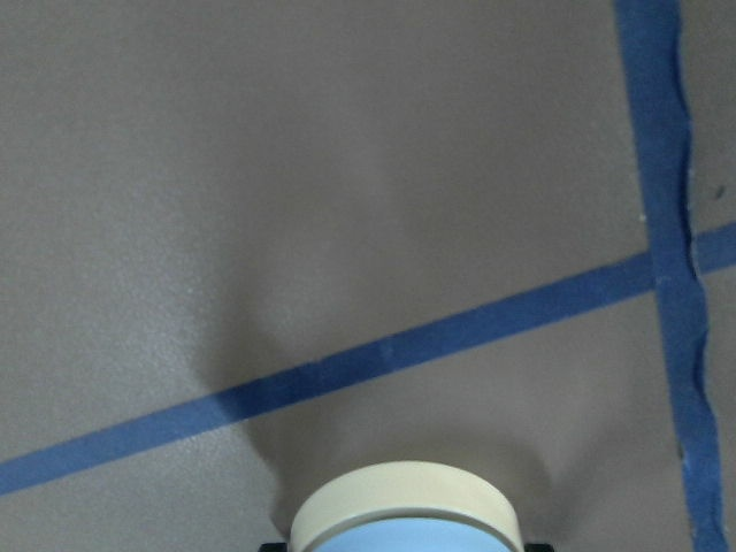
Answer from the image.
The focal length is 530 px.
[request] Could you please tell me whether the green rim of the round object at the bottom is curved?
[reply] The rim is cream, not green.
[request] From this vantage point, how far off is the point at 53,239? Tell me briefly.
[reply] I'd estimate 11.8 cm.
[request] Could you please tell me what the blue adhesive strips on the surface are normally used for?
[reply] They are normally used for masking or marking out areas on a surface.
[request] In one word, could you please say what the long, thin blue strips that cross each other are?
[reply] Tape
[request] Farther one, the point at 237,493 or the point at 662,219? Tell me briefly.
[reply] The point at 237,493 is further.
